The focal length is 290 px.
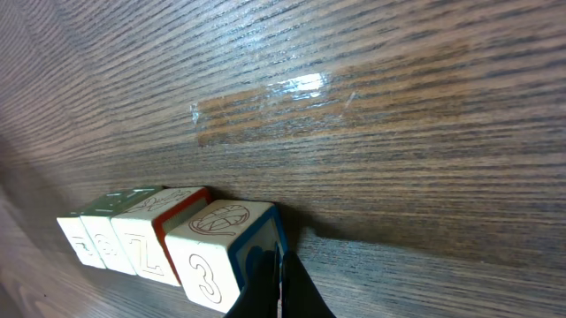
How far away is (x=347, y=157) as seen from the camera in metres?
0.085

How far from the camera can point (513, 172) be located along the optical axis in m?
0.065

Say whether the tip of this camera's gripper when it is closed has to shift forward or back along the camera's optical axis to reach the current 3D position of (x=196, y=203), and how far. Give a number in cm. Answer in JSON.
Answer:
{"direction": "forward", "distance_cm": 2.2}

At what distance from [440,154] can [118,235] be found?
0.121 metres

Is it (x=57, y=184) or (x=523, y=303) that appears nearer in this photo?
(x=523, y=303)

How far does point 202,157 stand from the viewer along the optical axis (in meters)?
0.117

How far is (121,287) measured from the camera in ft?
0.733

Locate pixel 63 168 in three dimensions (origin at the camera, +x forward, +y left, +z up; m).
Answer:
(0.193, 0.148, -0.007)

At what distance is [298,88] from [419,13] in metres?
0.035

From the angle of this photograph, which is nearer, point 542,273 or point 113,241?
point 542,273

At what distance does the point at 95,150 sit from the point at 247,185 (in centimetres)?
10.7

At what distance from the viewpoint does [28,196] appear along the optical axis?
256mm

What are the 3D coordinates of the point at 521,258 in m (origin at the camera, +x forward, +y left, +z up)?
(0.071, -0.060, -0.025)

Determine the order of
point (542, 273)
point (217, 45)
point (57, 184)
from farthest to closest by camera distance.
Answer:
point (57, 184), point (217, 45), point (542, 273)

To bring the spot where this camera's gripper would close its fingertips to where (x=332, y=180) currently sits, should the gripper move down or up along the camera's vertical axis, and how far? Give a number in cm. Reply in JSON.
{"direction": "up", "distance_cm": 2.8}

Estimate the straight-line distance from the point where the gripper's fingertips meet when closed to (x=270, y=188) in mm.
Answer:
26

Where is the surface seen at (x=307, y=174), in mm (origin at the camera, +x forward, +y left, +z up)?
(94, -9, -5)

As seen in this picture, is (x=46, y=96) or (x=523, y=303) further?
(x=46, y=96)

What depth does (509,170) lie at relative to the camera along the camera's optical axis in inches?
2.57

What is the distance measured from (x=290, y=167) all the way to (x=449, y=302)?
6.3 cm

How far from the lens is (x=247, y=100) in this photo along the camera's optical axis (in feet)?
0.312

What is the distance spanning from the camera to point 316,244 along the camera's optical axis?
103mm

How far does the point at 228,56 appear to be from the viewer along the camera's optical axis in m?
0.093

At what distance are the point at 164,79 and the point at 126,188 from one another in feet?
0.256

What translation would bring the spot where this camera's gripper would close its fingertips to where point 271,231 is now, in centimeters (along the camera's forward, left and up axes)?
(0.7, 0.3, 0.9)

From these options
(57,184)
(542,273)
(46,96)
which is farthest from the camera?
(57,184)

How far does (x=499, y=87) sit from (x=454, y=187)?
0.026m
